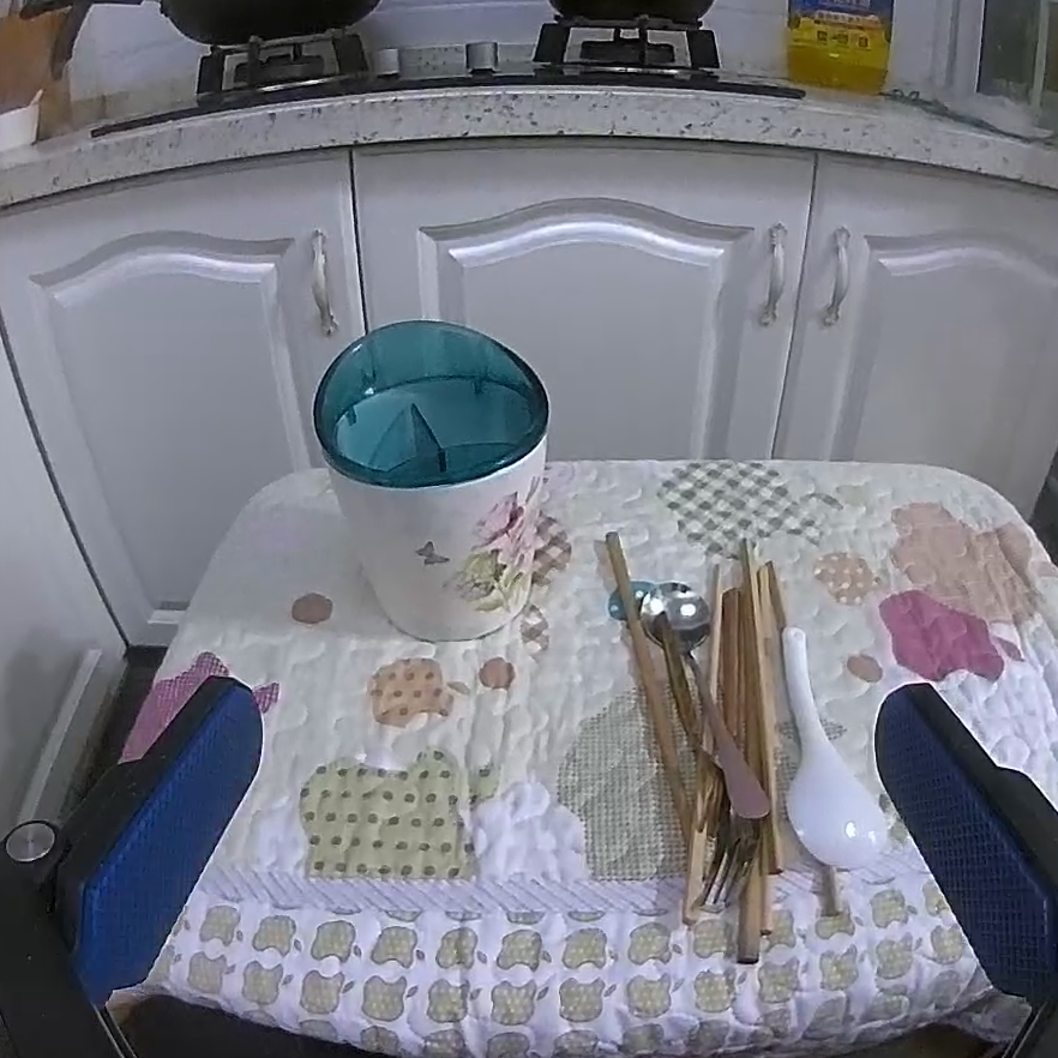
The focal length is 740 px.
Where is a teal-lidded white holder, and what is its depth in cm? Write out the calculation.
Pixel: (428, 418)
Endpoints: (430, 322), (430, 639)
Size in the image = 639 - 322 = 317 px
True size: about 18.2 cm
Depth = focal length * true size / size in the image = 740 * 18.2 / 317 = 42.5 cm
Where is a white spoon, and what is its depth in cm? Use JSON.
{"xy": [841, 824], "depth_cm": 29.5}
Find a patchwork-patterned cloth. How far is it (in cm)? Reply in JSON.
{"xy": [448, 867], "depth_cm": 29.1}
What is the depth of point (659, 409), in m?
0.803
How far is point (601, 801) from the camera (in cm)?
32.3
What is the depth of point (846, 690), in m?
0.377
